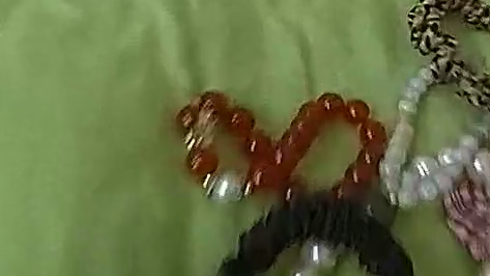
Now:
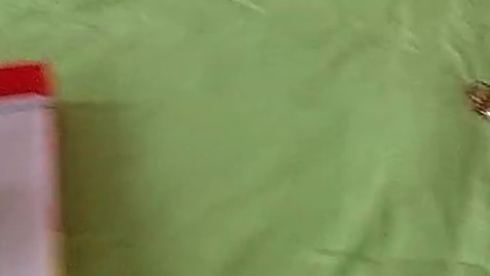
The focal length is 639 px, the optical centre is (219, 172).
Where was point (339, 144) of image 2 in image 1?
out of view
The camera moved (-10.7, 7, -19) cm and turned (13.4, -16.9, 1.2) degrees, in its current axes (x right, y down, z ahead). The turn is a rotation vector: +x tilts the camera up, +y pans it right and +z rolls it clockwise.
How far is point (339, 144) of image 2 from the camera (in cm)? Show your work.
Match in image 1: out of view, so can't triangulate
Depth: about 32.1 cm
